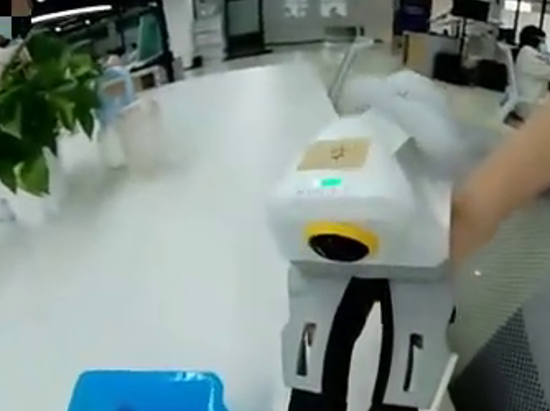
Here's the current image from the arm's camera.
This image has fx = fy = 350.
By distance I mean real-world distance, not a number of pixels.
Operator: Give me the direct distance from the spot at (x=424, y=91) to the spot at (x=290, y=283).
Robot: 0.114m.
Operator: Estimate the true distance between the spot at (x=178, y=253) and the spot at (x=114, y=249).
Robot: 0.111m.
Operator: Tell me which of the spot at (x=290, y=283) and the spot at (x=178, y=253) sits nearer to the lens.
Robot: The spot at (x=290, y=283).
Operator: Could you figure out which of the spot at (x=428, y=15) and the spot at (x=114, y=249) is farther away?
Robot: The spot at (x=428, y=15).
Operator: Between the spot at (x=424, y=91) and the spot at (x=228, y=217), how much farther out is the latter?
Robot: 0.343m.
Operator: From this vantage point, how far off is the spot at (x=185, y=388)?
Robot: 0.207m.
